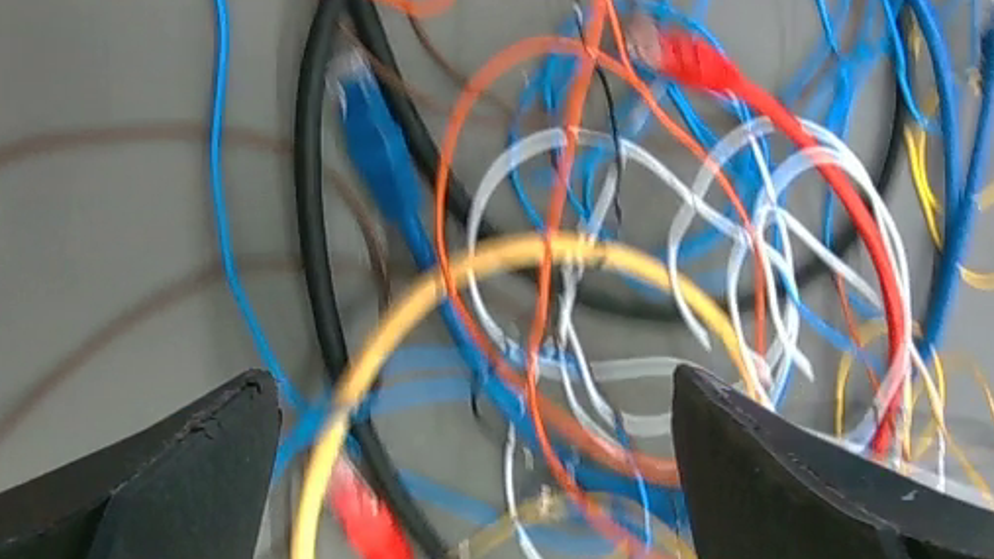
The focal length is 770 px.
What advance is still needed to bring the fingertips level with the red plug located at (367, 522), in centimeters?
0.7 centimeters.
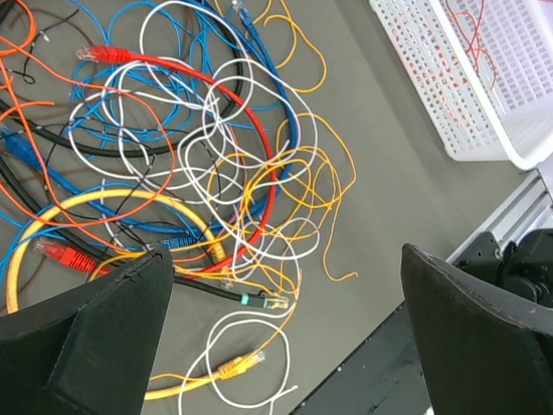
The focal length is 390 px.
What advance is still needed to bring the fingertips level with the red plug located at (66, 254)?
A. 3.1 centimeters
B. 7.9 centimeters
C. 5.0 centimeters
B.
